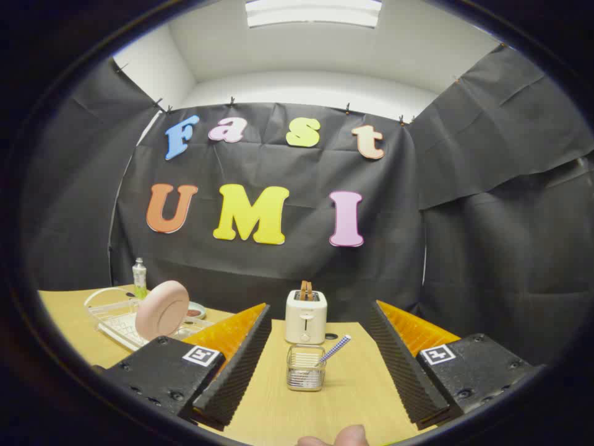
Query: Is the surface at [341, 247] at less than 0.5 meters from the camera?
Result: no
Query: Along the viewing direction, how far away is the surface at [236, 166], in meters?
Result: The depth is 0.959 meters.
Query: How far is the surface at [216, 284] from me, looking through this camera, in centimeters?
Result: About 81.8 centimeters from the camera.
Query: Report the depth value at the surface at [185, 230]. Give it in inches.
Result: I'd say 34.1 inches.
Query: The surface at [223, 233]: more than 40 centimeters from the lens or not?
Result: yes
